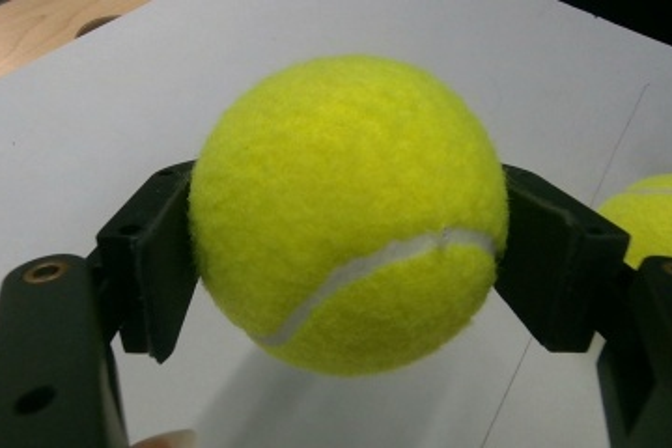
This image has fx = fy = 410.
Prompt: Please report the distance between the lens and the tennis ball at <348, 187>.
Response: Around 2.6 in

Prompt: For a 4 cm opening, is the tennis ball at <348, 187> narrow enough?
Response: No

